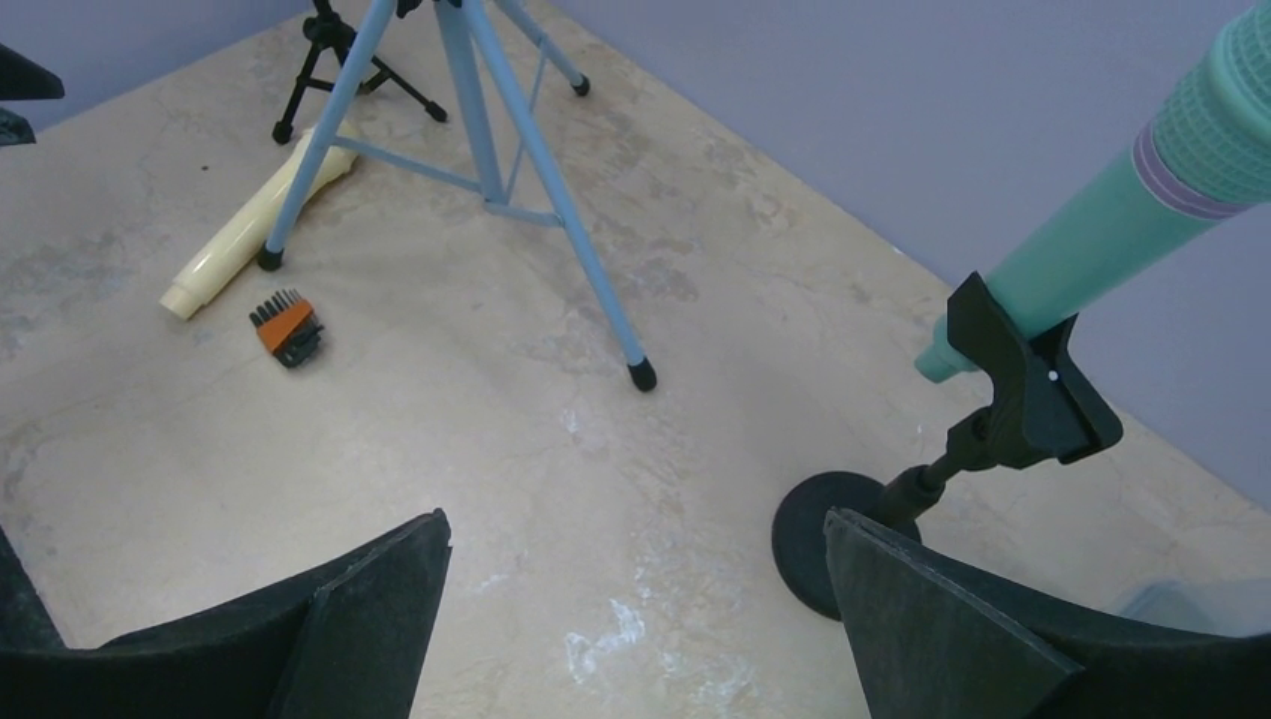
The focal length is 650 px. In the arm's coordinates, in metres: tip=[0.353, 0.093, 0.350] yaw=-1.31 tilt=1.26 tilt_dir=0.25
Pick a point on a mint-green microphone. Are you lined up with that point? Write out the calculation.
Mint-green microphone: pixel (1189, 176)
Spot straight below the gripper: (623, 672)
Gap right in the picture ≈ 0.144 m
Gap up in the picture ≈ 0.084 m
Picture right, in the arm's axes = (cos(yaw), sin(yaw)) = (cos(-1.31), sin(-1.31)) = (0.258, -0.966)
Picture up, in the arm's axes = (-sin(yaw), cos(yaw)) = (0.966, 0.258)
Move = gap right × picture right + gap up × picture up = 0.144 × (0.258, -0.966) + 0.084 × (0.966, 0.258) = (0.118, -0.117) m
New position = tip + move = (0.353, 0.093) + (0.118, -0.117) = (0.471, -0.024) m
Distance to move = √(0.118² + (-0.117)²) = 0.166 m
Lined up (within 0.02 m)? 0.166 ≥ 0.02, so no
